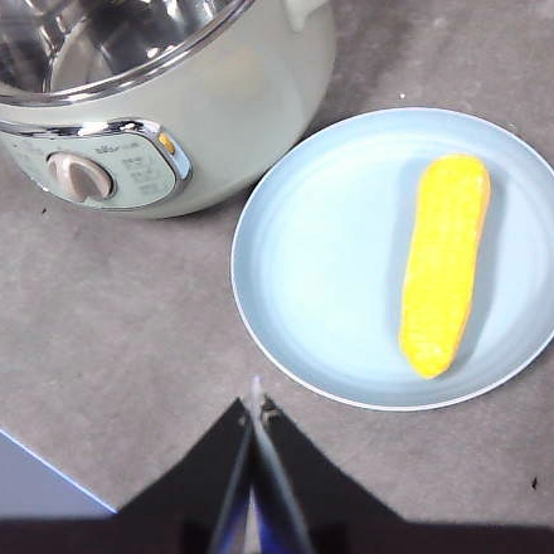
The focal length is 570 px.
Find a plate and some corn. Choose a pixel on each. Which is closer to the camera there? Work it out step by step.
Plate: at (321, 242), depth ≈ 37.3 cm
Corn: at (455, 183), depth ≈ 32.4 cm
Comparison: 32.4 < 37.3
Closer: corn
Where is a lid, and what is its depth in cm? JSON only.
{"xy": [15, 50], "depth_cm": 40.1}
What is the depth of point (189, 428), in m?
0.350
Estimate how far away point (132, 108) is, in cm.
30.5
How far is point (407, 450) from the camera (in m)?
0.312
